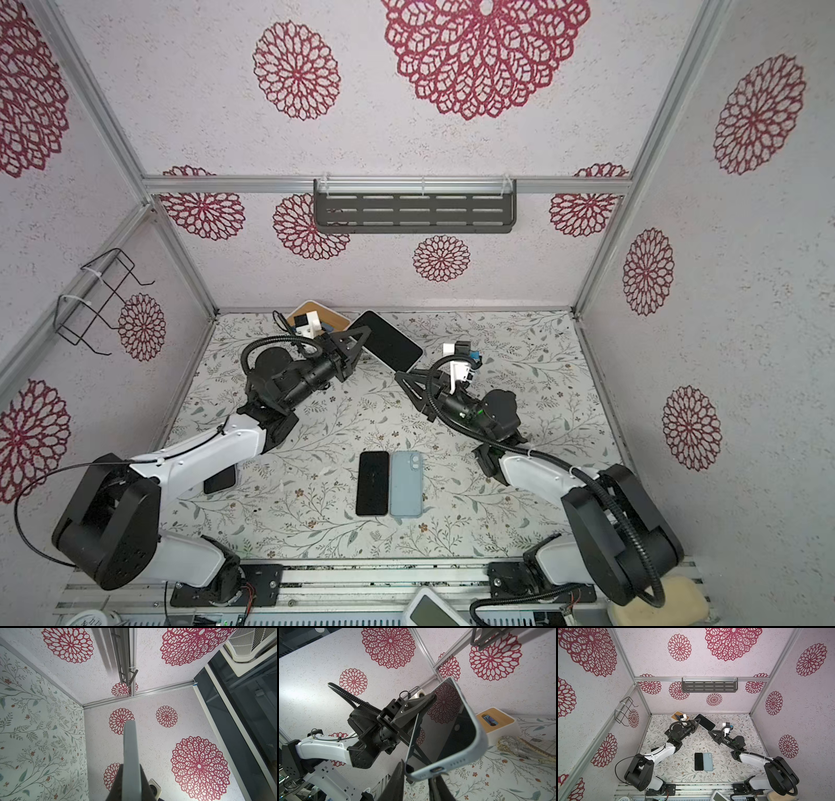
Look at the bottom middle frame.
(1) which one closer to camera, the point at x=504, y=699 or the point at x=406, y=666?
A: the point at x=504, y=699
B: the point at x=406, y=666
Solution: A
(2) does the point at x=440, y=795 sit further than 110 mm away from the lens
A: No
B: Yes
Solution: A
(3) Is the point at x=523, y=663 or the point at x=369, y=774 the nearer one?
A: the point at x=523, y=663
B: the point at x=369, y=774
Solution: A
